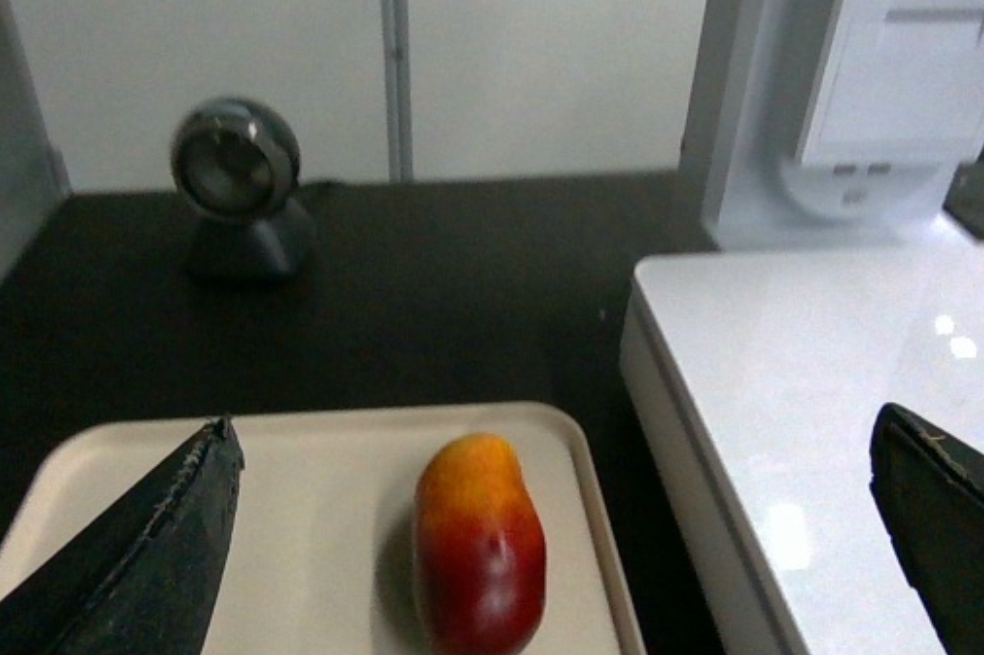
- tool tip to the mango at (479, 547) along axis (inches): 5.8
- wrist frame vert delta from the tool axis to the mango at (479, 547) (inches; positive means up): -7.9
